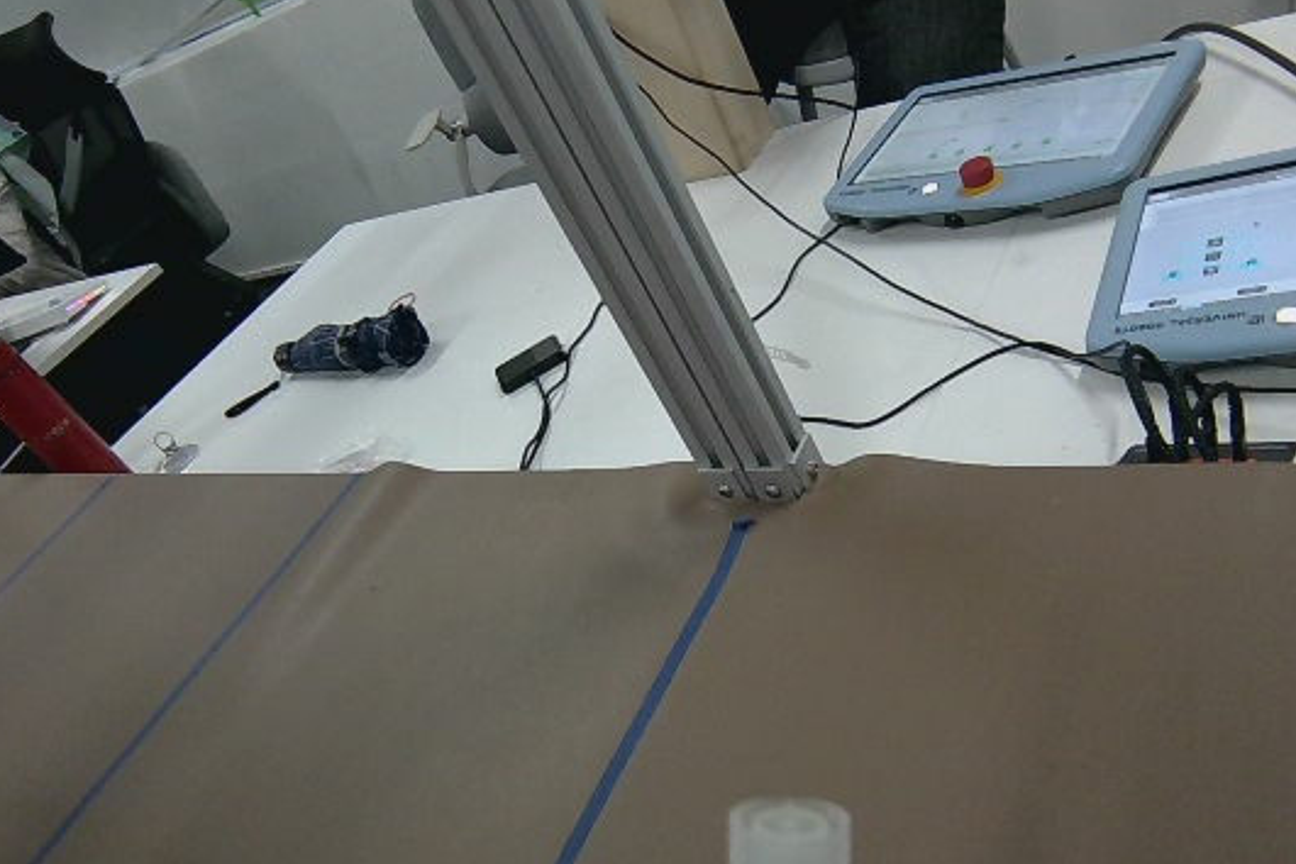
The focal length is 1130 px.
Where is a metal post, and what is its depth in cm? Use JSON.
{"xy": [525, 25], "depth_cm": 48.7}
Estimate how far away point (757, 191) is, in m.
1.235
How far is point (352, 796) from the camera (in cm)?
62.9
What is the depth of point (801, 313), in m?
1.007
